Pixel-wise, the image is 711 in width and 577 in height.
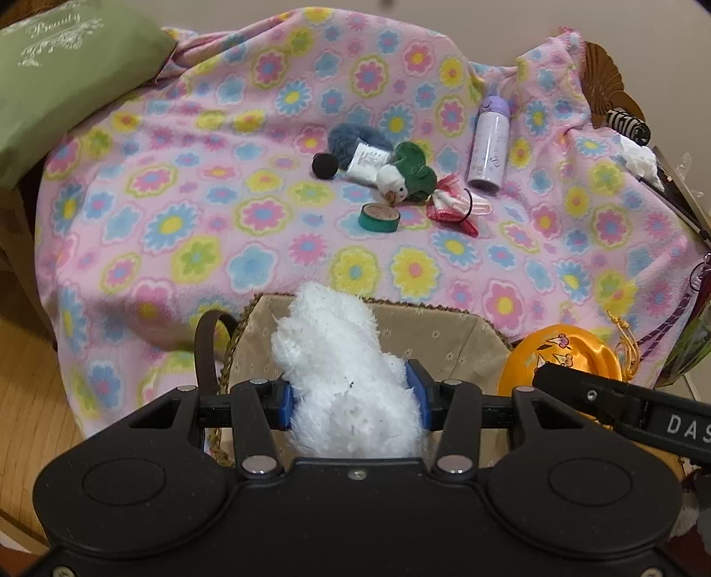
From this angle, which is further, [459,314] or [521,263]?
[521,263]

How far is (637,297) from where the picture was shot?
0.287 m

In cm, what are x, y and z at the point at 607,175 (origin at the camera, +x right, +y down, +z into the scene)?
(37.7, -17.4, 37.4)

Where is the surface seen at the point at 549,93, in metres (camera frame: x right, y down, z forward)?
(0.362, -0.371, 0.466)

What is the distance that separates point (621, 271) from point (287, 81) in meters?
0.596

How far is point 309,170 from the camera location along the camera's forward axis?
471 millimetres

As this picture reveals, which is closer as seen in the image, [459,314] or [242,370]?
[242,370]

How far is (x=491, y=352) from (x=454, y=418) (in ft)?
0.780

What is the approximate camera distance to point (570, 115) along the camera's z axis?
470mm

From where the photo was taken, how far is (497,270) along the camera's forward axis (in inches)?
14.87

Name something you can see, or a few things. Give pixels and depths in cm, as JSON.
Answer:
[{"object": "white fluffy plush", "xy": [342, 369], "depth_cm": 11.3}, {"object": "green tape roll", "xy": [379, 218], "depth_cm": 37.6}, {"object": "flowered blanket", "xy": [200, 213], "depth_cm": 33.3}, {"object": "purple bottle", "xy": [489, 142], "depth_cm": 51.5}, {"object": "black ball", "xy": [325, 165], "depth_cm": 44.8}, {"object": "woven basket", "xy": [445, 331], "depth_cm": 31.9}]

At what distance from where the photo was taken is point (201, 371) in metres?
0.175

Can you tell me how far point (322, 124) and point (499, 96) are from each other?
1.197 feet

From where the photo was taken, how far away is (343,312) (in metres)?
0.144

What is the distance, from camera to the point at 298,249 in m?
0.322

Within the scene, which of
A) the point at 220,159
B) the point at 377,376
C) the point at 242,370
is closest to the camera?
the point at 377,376

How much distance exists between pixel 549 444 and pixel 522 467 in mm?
11

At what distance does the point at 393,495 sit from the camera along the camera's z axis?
52mm
